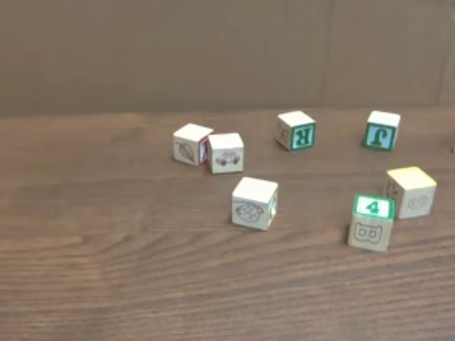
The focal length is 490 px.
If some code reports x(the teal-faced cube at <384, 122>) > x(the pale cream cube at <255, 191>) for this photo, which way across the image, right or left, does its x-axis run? right
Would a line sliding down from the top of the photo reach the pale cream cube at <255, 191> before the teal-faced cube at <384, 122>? no
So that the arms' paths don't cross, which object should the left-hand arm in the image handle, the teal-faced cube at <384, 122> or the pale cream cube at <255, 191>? the pale cream cube
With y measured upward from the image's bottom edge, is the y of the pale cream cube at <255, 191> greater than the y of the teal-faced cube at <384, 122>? no
